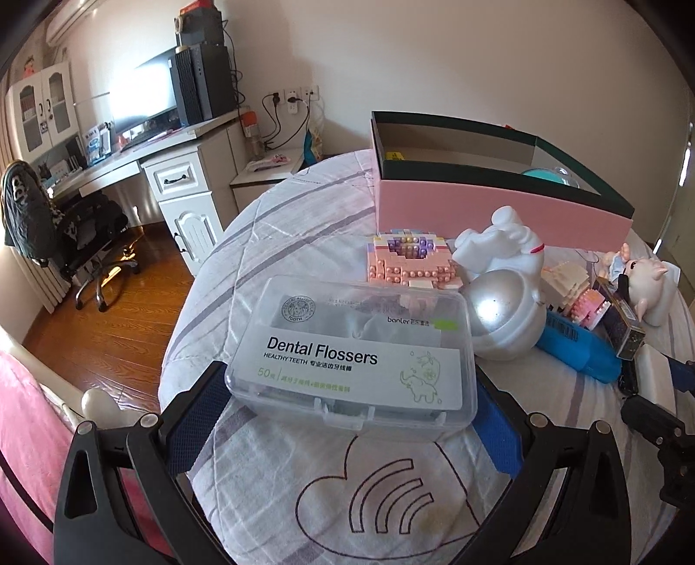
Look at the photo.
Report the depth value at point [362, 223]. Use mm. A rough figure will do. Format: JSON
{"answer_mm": 205}

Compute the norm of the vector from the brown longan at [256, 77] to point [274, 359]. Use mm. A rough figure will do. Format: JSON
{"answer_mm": null}

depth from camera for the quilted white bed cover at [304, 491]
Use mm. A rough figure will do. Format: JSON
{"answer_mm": 79}

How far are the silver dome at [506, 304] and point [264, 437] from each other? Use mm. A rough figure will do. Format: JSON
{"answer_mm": 114}

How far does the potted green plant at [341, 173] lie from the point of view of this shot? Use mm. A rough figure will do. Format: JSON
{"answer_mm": null}

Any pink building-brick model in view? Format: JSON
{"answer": true}

